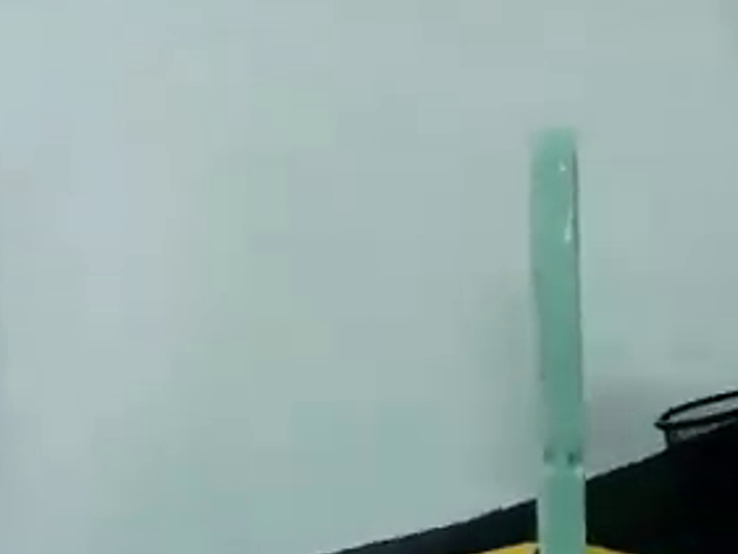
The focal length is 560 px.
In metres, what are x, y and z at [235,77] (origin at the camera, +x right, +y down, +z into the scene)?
(-0.193, -0.256, 0.696)

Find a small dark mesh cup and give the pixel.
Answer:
(720, 418)

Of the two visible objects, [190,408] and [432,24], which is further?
[432,24]

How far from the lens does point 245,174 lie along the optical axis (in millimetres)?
673

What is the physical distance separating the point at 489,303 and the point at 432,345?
85mm

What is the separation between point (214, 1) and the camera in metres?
0.716

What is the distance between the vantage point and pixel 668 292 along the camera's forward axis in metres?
0.649

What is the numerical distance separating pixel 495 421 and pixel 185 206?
1.498 feet

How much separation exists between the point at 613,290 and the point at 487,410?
0.731 feet

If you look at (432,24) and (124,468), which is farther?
(432,24)

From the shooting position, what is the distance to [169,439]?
0.619 meters

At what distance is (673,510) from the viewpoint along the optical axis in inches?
14.86

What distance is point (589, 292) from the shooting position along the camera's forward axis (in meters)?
0.649

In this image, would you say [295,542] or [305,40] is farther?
[305,40]

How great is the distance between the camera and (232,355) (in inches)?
25.06

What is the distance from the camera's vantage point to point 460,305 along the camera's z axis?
646mm

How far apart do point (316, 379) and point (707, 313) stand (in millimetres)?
517

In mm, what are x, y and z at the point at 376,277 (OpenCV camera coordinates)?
(9, 0, 652)
